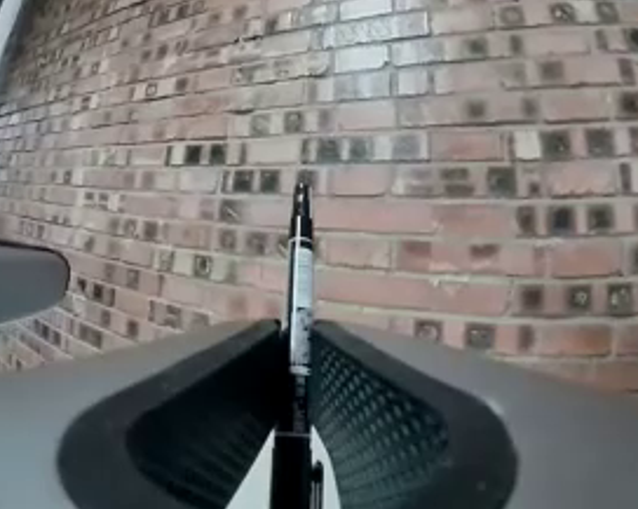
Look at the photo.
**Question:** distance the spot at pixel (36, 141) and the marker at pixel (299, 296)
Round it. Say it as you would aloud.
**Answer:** one hundred forty centimetres

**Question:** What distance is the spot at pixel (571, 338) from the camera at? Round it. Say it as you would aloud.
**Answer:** fifty-one centimetres

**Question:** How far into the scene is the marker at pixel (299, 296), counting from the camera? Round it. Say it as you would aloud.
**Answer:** thirteen centimetres

